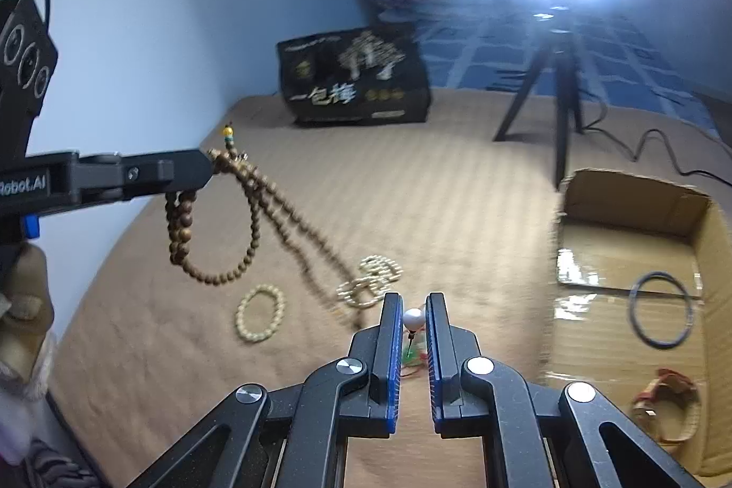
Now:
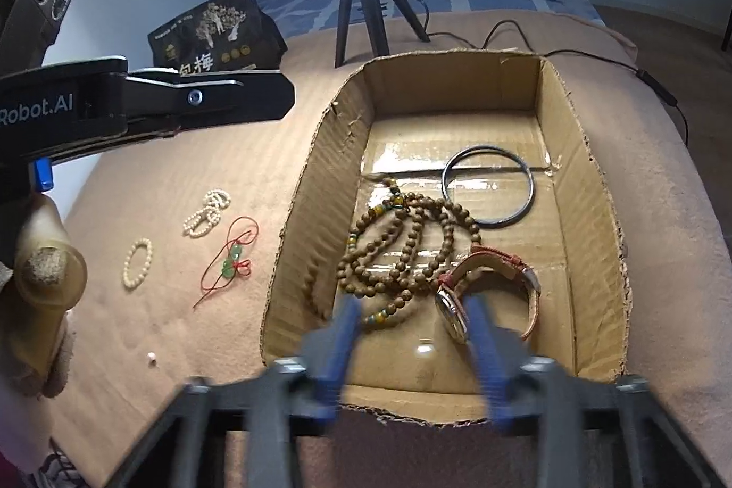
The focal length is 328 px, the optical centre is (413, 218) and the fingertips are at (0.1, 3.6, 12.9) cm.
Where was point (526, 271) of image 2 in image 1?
[695, 390]
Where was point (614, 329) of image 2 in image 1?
out of view
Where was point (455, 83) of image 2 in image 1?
[639, 205]
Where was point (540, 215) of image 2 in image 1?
[693, 339]
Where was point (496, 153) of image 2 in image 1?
[667, 280]
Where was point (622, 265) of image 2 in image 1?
out of view
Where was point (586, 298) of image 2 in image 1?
[721, 409]
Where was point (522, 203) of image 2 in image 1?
[684, 328]
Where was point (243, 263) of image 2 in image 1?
[430, 354]
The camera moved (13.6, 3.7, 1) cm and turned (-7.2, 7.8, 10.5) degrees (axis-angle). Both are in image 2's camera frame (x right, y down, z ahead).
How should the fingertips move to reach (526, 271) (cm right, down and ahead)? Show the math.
Same point in image 1: (695, 390)
Lens distortion: too large to triangulate
Estimated depth ≈ 17.6 cm
Right of the camera ≈ 6.4 cm
Down from the camera ≈ 3.0 cm
Offset = (right, down, depth) - fingertips = (6.4, 3.0, 17.6) - (0.1, 3.6, 12.9) = (6.3, -0.6, 4.7) cm
Would closing now pinch that exact spot? no
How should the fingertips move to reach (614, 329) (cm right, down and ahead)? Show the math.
Same point in image 1: out of view, so can't triangulate
Estimated depth ≈ 12.6 cm
Right of the camera ≈ 9.4 cm
Down from the camera ≈ 5.2 cm
Offset = (right, down, depth) - fingertips = (9.4, 5.2, 12.6) - (0.1, 3.6, 12.9) = (9.3, 1.6, -0.3) cm
Would closing now pinch that exact spot? no
